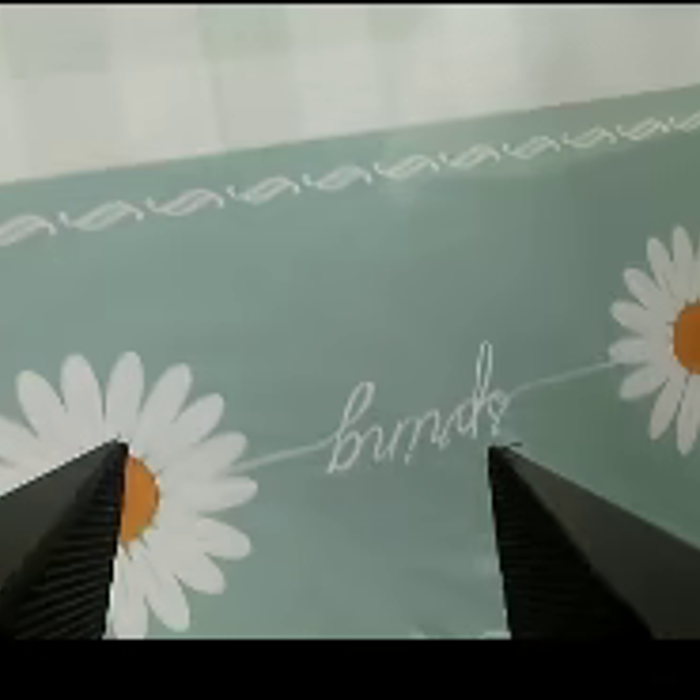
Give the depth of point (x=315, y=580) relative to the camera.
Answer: 39.3 cm
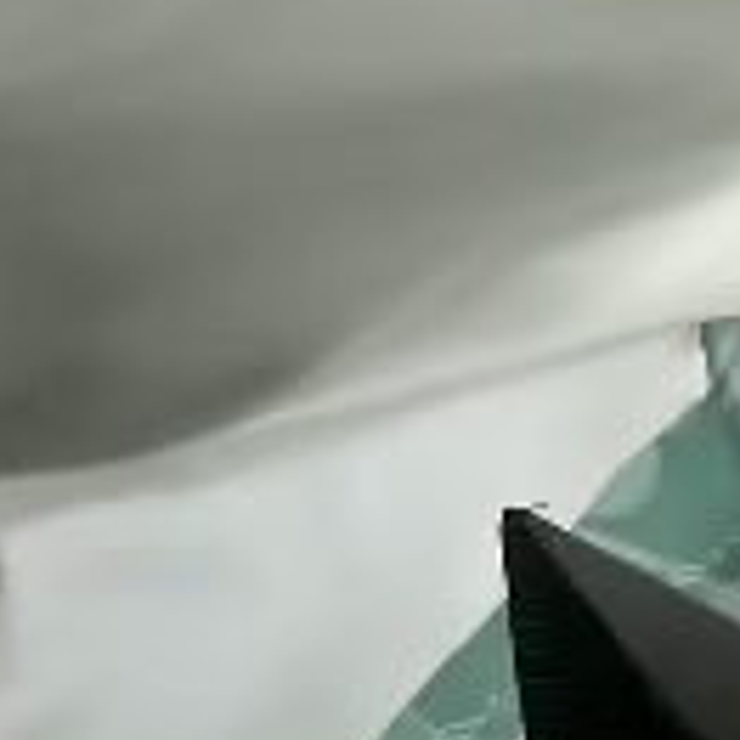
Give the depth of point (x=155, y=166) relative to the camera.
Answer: 16.5 cm
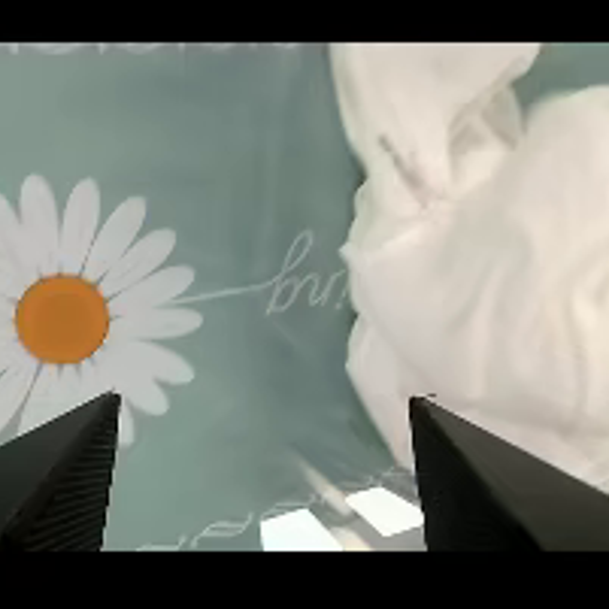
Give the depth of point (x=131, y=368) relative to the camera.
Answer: 31.3 cm
